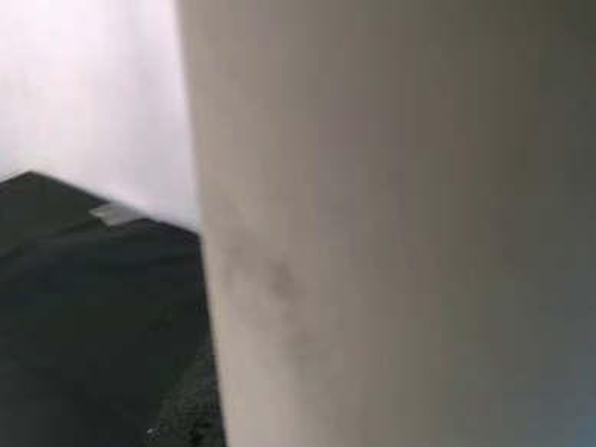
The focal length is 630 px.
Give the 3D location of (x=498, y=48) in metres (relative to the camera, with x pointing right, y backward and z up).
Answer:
(0.013, -0.040, 0.012)

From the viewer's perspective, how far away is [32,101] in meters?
0.768

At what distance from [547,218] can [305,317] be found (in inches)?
0.87

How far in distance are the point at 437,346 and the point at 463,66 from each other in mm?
22

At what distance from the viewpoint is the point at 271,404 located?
0.060 metres

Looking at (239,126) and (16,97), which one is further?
(16,97)

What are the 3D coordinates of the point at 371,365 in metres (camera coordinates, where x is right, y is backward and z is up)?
(0.006, -0.052, -0.012)

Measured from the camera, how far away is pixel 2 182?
2.738 ft

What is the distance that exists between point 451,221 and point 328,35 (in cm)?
1.6

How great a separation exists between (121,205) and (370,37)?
29.15 inches

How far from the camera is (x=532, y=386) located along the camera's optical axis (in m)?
0.048

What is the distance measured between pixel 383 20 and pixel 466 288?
0.068 feet

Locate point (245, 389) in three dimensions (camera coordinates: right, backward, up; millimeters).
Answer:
(-5, -62, -17)

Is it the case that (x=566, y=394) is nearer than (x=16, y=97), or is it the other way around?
(x=566, y=394)

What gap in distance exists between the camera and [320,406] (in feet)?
0.183

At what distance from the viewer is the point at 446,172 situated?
4.4 centimetres

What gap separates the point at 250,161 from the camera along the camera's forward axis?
2.08 inches

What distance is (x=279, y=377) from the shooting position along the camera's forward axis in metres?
0.058

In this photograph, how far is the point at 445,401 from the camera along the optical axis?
5.0cm

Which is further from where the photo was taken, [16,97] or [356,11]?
[16,97]
